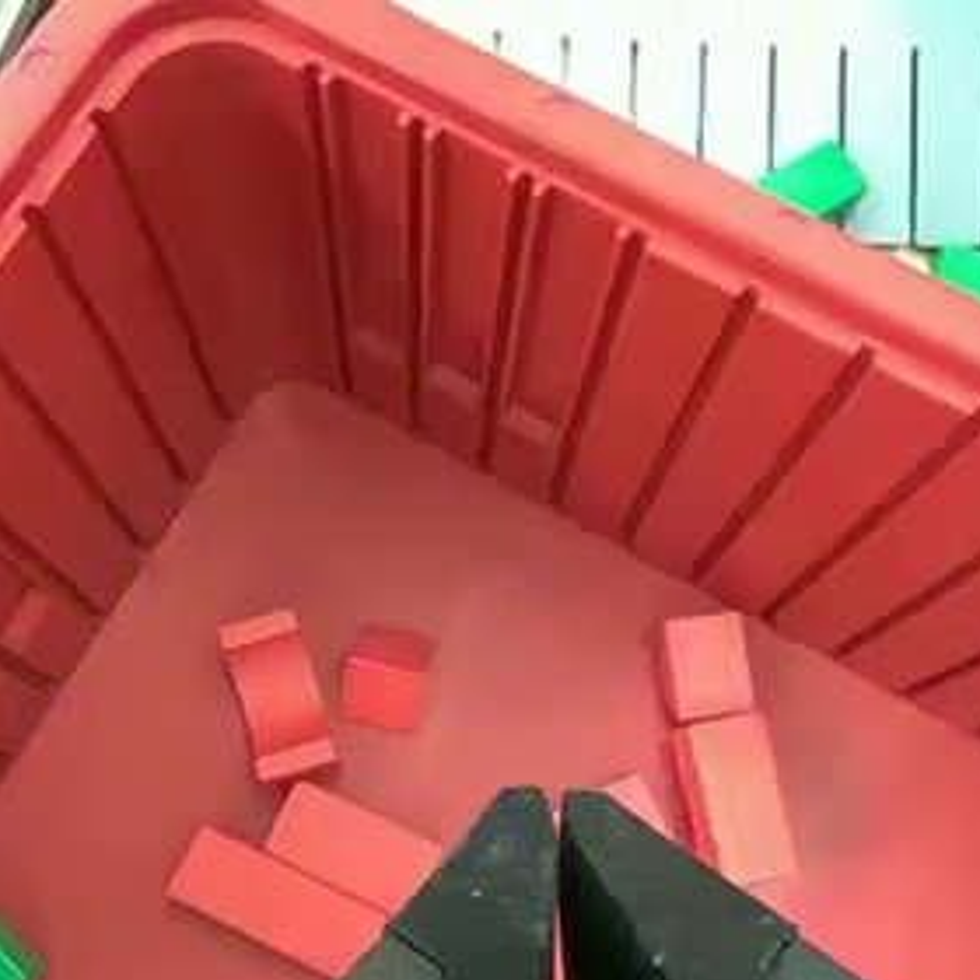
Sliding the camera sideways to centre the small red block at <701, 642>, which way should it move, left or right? Right
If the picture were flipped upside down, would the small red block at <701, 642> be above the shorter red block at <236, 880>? No
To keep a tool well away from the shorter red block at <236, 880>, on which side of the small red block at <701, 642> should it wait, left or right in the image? Right
